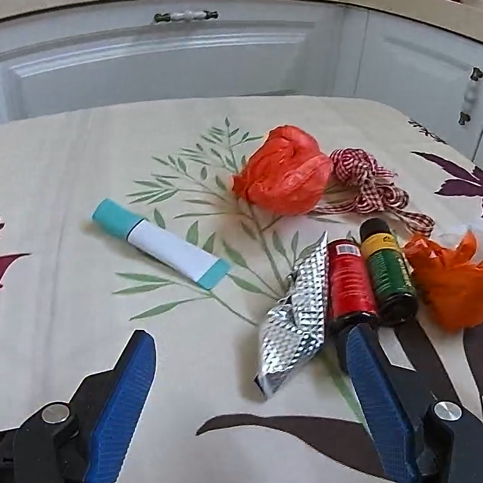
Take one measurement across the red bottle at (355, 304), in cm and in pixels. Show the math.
Physical size ≈ 2.2 cm
Opposite edges: (329, 304), (376, 304)
Size in pixels = 376 - 329 = 47 px
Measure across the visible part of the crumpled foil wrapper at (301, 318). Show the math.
Physical size ≈ 2.5 cm
Opposite edges: (277, 304), (324, 332)
Size in pixels = √((324 - 277)² + (332 - 304)²) = 55 px
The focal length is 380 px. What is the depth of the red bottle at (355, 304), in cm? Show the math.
Depth = focal length · physical size / size in pixels = 380 · 2.2 / 47 = 17.8 cm
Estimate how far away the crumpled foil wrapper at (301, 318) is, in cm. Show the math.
Depth = focal length · physical size / size in pixels = 380 · 2.5 / 55 = 17.3 cm
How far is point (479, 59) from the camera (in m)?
0.561
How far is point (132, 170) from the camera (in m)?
0.289
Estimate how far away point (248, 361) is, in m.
0.164
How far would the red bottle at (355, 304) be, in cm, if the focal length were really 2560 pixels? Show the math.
Depth = focal length · physical size / size in pixels = 2560 · 2.2 / 47 = 119.8 cm
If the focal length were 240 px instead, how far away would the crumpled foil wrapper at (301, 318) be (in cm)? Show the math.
Depth = focal length · physical size / size in pixels = 240 · 2.5 / 55 = 10.9 cm
